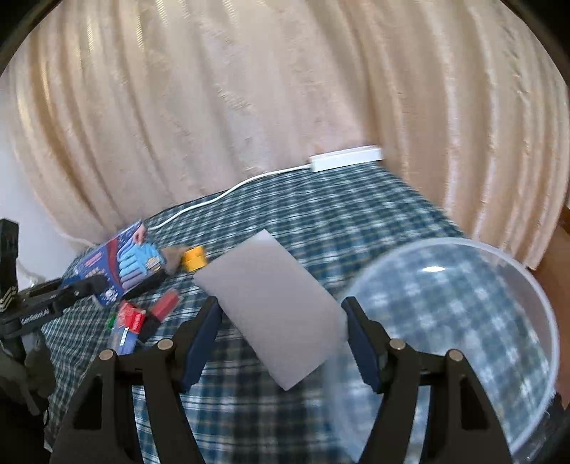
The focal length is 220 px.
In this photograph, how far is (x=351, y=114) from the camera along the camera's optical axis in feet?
1.421

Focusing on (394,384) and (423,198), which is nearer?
(394,384)

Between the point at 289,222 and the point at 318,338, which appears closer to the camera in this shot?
the point at 318,338

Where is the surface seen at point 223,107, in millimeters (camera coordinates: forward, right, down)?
(406, -126, -301)

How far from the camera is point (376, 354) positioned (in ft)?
0.218

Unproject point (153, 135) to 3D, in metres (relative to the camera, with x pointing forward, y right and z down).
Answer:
(0.440, -0.324, -0.274)

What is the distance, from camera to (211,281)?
4.71 inches

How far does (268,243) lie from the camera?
13.0cm

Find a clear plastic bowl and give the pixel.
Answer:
(534, 303)

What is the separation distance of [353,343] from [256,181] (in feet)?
1.660

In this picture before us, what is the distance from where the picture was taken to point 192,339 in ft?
0.255

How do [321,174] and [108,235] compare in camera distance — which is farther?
[108,235]

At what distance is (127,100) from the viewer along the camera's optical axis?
34.8 centimetres

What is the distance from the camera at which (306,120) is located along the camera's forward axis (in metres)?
0.446

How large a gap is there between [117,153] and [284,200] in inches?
19.04

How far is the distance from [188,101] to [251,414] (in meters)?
0.560

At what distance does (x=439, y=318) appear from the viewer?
0.152m

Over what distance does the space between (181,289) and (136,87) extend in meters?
0.503

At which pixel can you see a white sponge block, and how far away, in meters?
[274, 303], 0.107 meters
